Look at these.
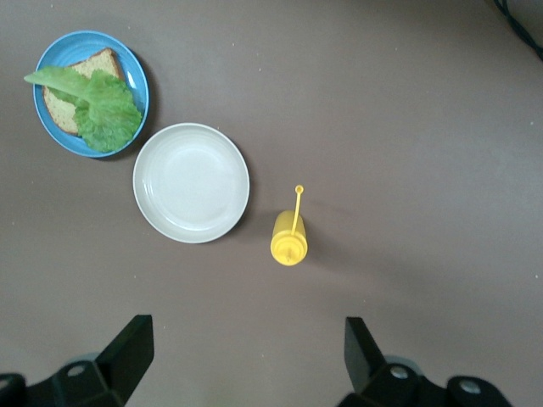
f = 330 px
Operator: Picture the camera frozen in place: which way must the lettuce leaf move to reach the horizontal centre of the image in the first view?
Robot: right
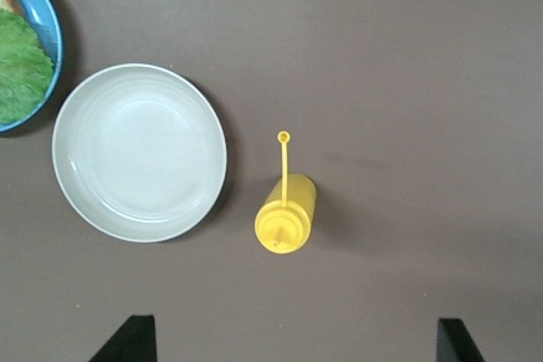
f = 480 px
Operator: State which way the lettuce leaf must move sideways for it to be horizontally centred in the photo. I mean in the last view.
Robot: right
